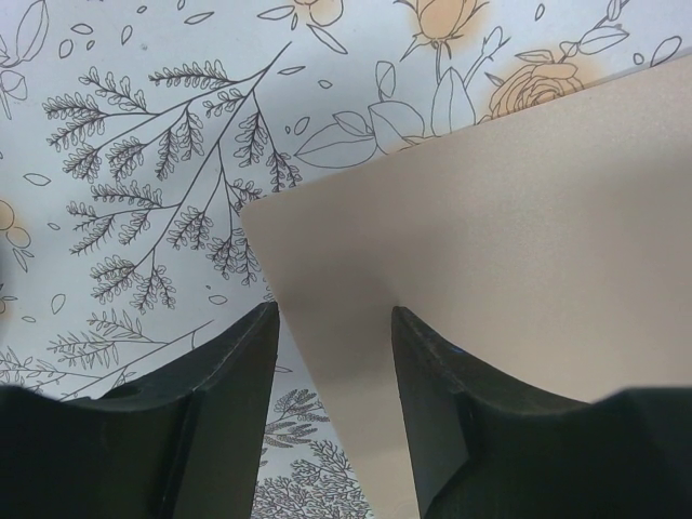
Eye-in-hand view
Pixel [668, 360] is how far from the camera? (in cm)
Maybe 14.6 centimetres.
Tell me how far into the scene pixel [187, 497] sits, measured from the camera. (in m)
The depth is 0.067 metres.
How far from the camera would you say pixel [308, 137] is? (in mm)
Close to 132 millimetres.
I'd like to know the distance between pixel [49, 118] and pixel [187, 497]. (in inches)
They're about 5.3 inches apart.
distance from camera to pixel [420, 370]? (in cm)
Around 10.0 centimetres.
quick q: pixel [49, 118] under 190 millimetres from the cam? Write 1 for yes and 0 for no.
1
